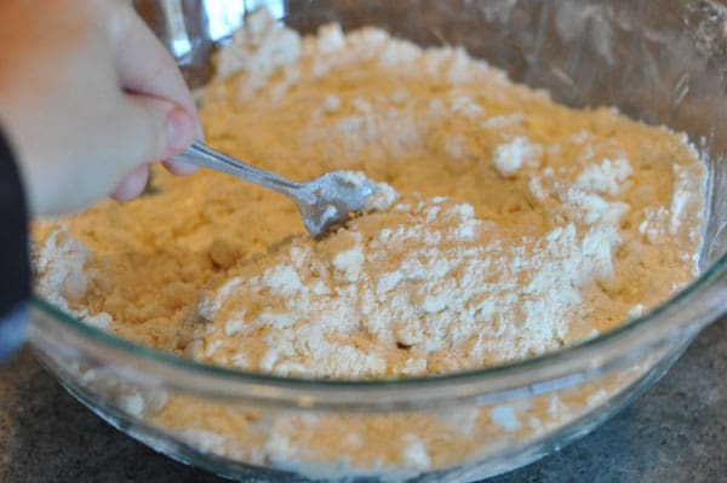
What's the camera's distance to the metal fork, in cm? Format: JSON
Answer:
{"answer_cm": 47.5}
